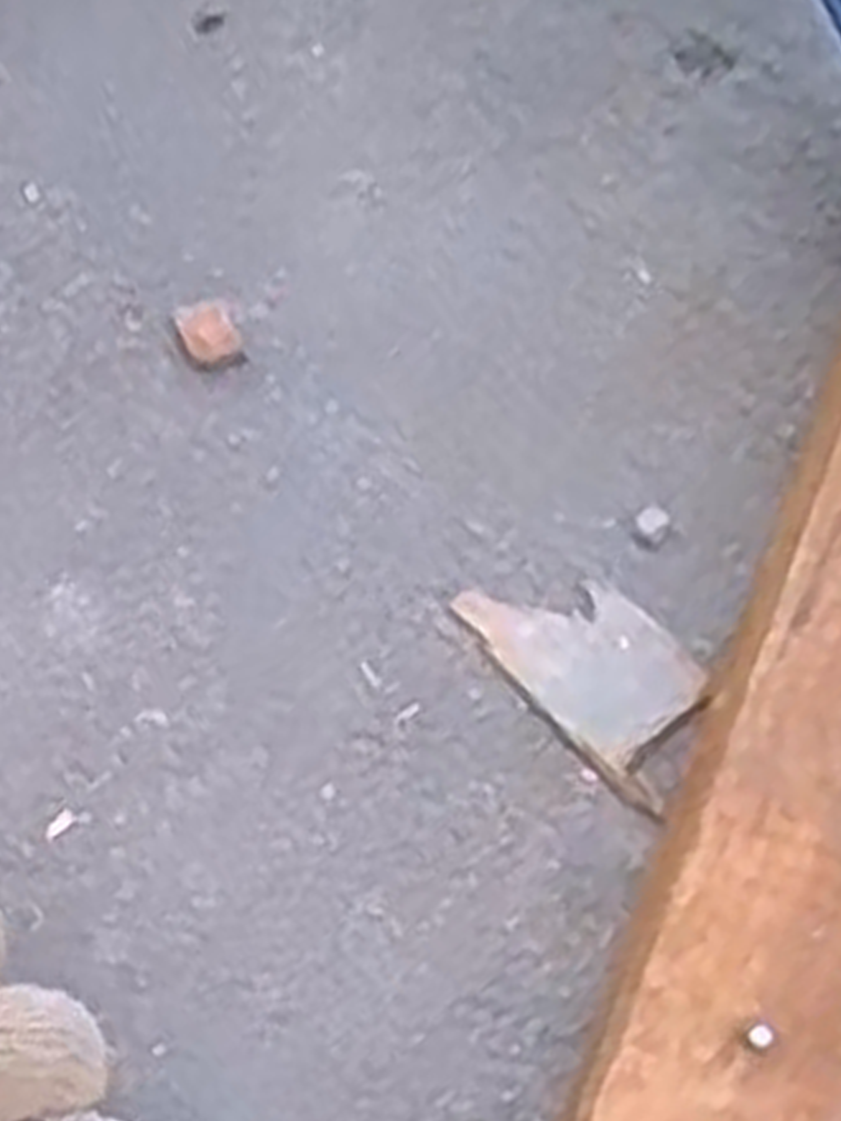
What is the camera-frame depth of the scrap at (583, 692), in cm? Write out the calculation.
Edges: (455, 596), (663, 811)
Real span parallel to the image plane ≈ 6.9 cm
Apparent span = √((663 - 455)² + (811 - 596)²) = 299 px
Focal length ≈ 1790 px
Depth = focal length × real span / apparent span = 1790 × 6.9 / 299 = 41.3 cm
